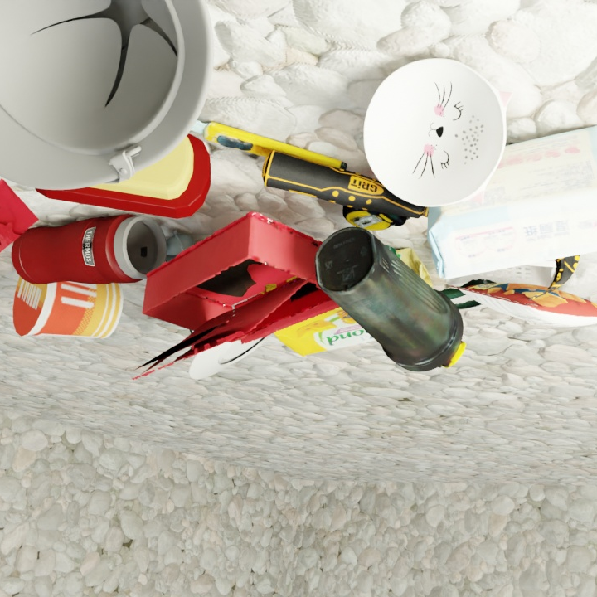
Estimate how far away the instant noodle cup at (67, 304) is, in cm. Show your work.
Edges: (13, 306), (121, 312)
Physical span parallel to the image plane ≈ 16.2 cm
Span in the image = √((121 - 13)² + (312 - 306)²) = 108 px
Focal length ≈ 760 px
Distance = focal length × physical span / span in the image = 760 × 16.2 / 108 = 114.0 cm
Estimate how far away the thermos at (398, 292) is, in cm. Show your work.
Edges: (328, 236), (453, 362)
Physical span parallel to the image plane ≈ 18.6 cm
Span in the image = √((453 - 328)² + (362 - 236)²) = 177 px
Distance = focal length × physical span / span in the image = 760 × 18.6 / 177 = 79.9 cm
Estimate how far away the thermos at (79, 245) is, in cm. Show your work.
Edges: (11, 253), (166, 247)
Physical span parallel to the image plane ≈ 19.9 cm
Span in the image = √((166 - 11)² + (253 - 247)²) = 155 px
Distance = focal length × physical span / span in the image = 760 × 19.9 / 155 = 97.6 cm
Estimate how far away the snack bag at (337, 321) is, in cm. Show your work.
Edges: (292, 350), (421, 260)
Physical span parallel to the image plane ≈ 20.7 cm
Span in the image = √((421 - 292)² + (350 - 260)²) = 157 px
Distance = focal length × physical span / span in the image = 760 × 20.7 / 157 = 100.2 cm
